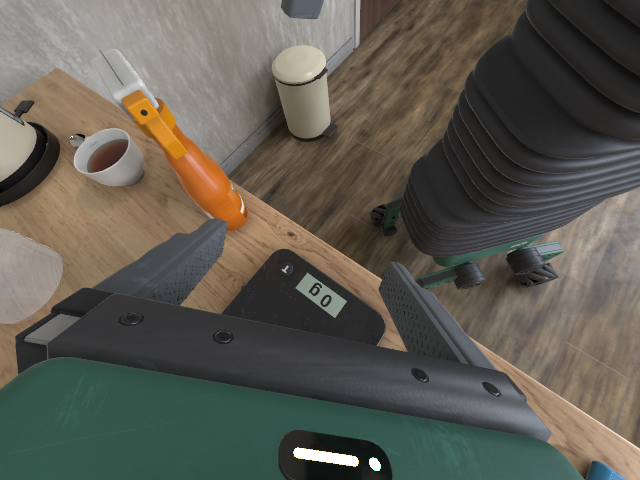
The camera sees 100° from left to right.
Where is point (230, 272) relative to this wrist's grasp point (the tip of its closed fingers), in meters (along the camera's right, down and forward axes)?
(-0.113, 0.032, 0.185)

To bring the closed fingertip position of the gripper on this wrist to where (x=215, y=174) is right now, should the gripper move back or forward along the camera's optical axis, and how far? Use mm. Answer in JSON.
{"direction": "forward", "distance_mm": 130}

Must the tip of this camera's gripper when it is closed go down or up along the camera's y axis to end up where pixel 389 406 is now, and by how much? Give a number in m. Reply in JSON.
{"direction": "down", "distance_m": 0.024}

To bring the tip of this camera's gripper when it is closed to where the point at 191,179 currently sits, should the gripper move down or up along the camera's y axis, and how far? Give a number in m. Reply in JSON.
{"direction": "up", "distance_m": 0.079}

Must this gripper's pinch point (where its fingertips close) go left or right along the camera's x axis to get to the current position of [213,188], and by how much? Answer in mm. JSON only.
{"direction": "left", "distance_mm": 115}

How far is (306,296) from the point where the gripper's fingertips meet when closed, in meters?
0.152

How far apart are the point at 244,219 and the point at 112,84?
0.701 feet

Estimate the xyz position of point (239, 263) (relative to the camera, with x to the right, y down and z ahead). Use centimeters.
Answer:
(-11.1, 3.2, 37.4)

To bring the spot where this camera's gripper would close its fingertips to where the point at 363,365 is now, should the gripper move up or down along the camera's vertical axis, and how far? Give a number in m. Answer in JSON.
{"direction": "down", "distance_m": 0.019}

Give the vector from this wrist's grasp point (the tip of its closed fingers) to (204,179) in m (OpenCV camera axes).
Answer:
(-0.122, -0.080, 0.121)

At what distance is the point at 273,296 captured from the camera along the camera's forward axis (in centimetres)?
33.1

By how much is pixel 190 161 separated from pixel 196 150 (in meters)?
0.015

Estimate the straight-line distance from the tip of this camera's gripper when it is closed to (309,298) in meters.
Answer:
0.151

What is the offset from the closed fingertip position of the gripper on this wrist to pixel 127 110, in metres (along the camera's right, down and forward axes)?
(-0.126, -0.102, 0.004)

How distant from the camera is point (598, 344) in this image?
97.1 centimetres

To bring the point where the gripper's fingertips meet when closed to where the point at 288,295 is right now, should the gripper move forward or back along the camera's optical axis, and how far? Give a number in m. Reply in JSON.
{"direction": "forward", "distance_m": 0.144}

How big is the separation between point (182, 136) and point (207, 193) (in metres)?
0.065

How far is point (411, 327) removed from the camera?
0.454 feet

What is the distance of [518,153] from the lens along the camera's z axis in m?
0.449

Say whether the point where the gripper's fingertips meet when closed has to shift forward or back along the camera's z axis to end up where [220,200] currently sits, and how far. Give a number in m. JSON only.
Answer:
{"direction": "forward", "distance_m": 0.144}
